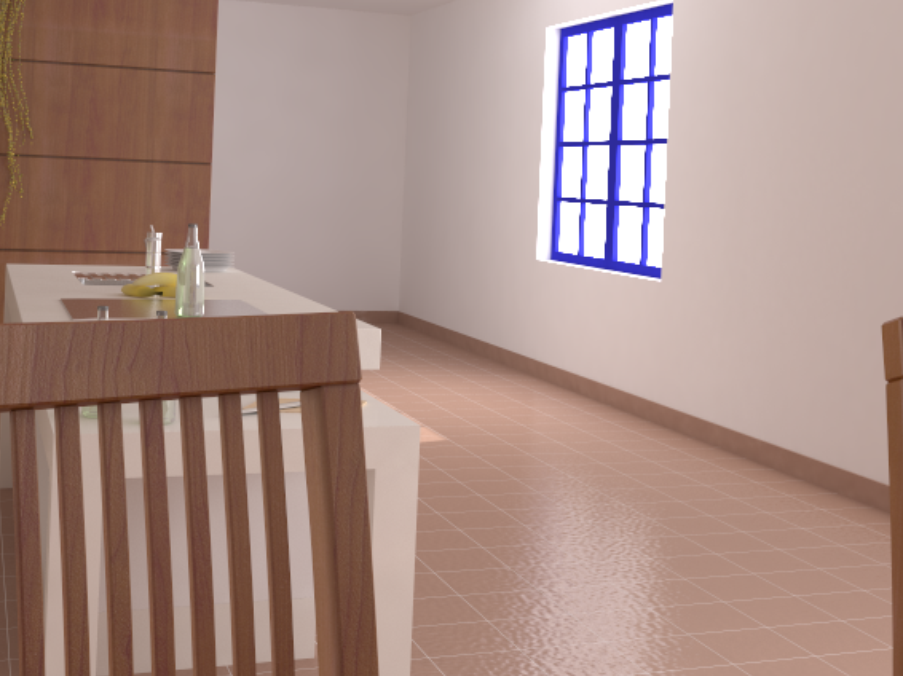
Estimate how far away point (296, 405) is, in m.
3.185
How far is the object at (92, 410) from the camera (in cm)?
295.6
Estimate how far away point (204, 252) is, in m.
5.221
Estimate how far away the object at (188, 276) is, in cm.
352.0
